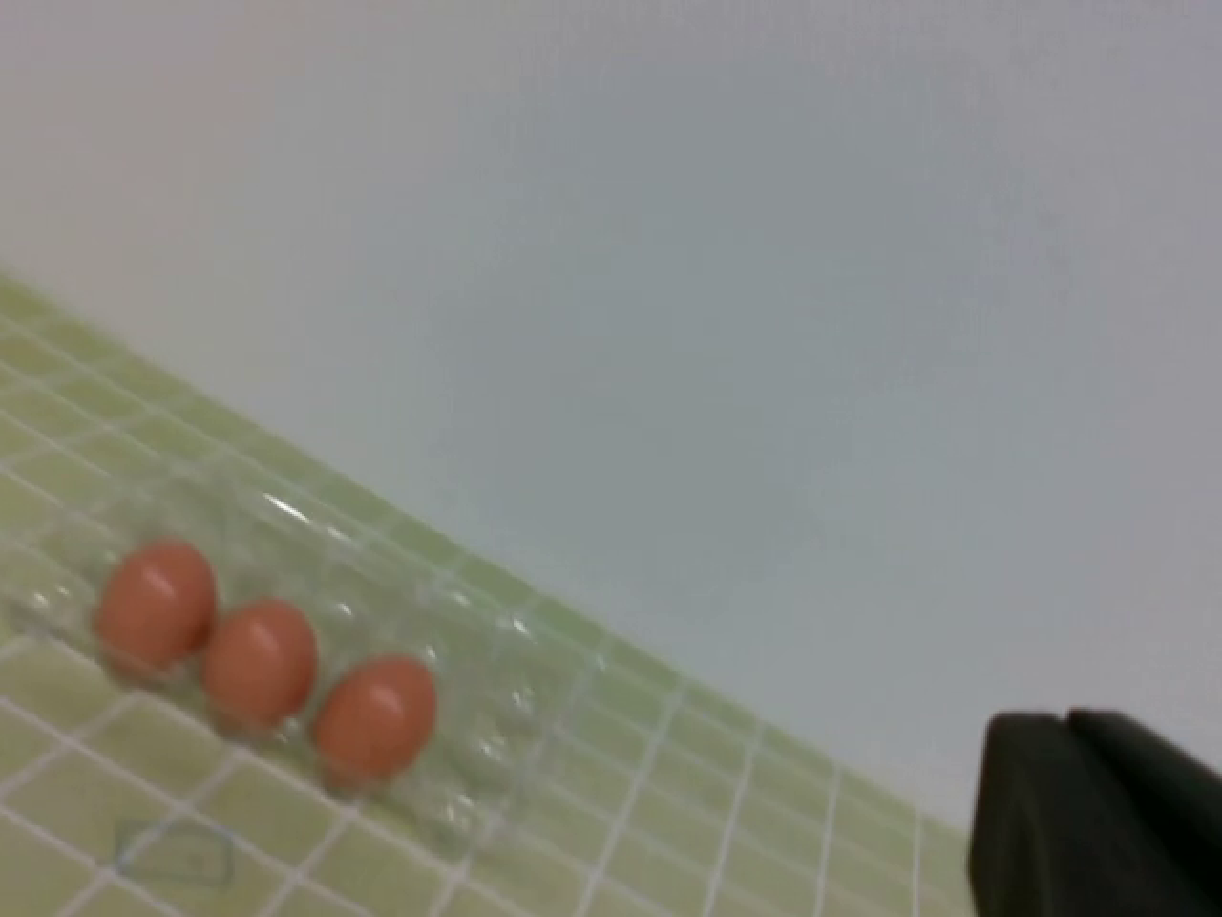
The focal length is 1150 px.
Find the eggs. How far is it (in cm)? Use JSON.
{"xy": [260, 660], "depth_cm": 41.9}
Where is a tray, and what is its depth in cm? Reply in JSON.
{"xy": [480, 633], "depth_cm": 57.5}
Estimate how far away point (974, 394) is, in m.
0.570
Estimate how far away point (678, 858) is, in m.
0.502
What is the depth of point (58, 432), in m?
0.559
